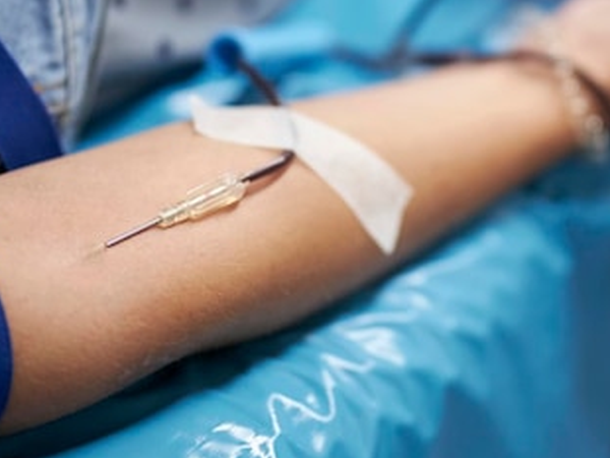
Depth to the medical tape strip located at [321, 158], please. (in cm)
63.6
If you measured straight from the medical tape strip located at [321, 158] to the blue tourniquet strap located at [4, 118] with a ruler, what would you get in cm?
11.3
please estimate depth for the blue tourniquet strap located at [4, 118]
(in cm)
61.6
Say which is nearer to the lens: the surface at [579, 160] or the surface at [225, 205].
surface at [225, 205]
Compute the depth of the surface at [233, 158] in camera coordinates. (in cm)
62.2
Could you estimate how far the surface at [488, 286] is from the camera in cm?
69.0
